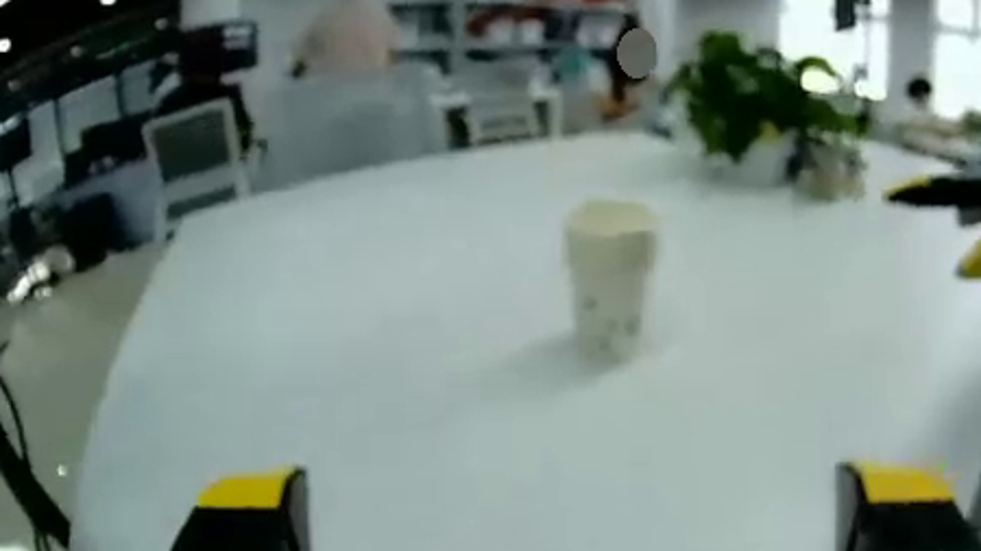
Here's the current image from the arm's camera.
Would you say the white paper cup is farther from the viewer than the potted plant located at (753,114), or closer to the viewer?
closer

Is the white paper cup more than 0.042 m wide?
Yes.

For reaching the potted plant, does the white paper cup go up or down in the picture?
up

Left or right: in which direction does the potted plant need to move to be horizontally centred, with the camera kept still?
left

